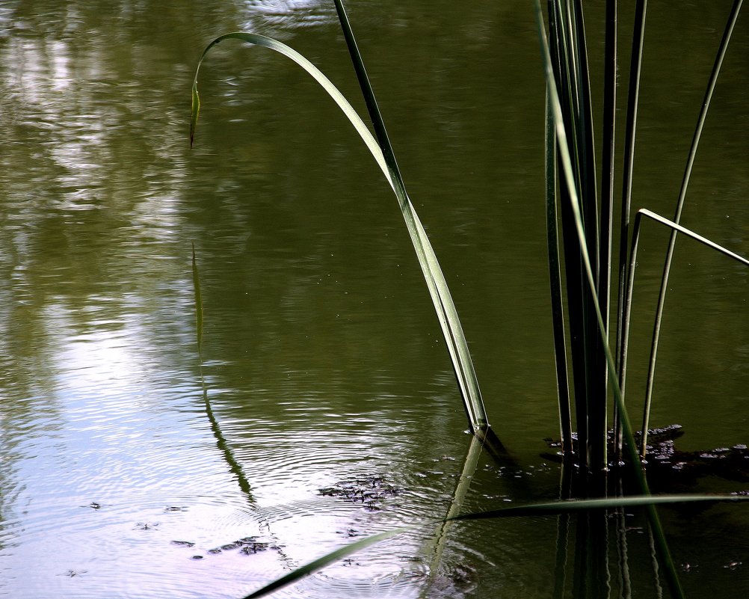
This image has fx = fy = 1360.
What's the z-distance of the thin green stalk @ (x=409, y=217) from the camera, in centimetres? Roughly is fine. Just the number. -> 184
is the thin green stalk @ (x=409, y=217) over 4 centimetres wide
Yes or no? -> No
